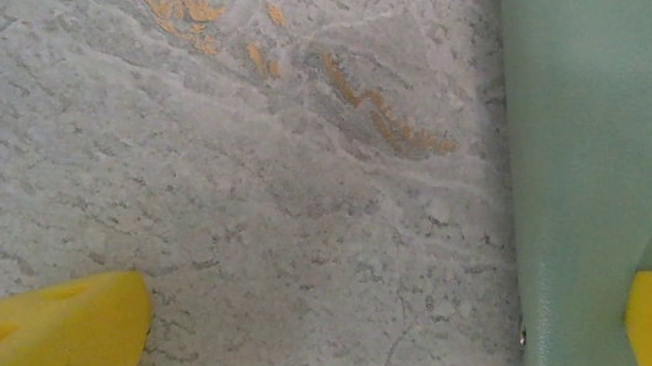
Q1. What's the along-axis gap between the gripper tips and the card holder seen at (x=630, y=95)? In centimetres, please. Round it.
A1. 1 centimetre.

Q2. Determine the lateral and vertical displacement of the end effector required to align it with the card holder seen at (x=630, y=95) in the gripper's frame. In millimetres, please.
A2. Shift 43 millimetres to the right and 39 millimetres up.

